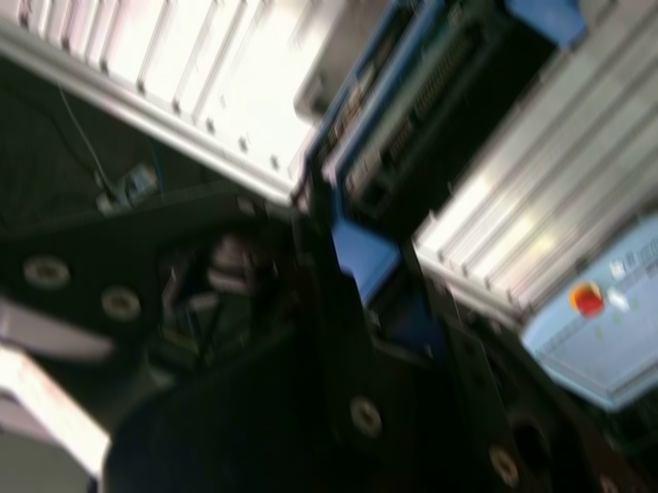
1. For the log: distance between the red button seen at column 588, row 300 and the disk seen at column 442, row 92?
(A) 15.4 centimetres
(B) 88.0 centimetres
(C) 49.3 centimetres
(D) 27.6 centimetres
C
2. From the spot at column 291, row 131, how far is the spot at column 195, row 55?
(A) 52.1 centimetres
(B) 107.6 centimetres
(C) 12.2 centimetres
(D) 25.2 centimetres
C
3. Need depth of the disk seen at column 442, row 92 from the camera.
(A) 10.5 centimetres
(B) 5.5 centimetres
A
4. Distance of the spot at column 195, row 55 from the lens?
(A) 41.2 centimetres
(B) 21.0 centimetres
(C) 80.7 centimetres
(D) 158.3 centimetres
A
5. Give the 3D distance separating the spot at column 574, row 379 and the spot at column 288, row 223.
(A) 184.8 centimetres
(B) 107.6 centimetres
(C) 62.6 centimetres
C
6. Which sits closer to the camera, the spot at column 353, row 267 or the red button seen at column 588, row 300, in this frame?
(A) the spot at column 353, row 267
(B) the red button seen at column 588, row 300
A
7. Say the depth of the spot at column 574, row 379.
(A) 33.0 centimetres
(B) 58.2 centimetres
B
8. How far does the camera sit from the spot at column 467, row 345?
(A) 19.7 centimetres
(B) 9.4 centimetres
B
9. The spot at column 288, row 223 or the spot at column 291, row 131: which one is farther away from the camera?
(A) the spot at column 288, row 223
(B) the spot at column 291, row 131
B
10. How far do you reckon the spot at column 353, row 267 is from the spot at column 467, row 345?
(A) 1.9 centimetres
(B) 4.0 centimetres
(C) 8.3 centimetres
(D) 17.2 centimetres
B
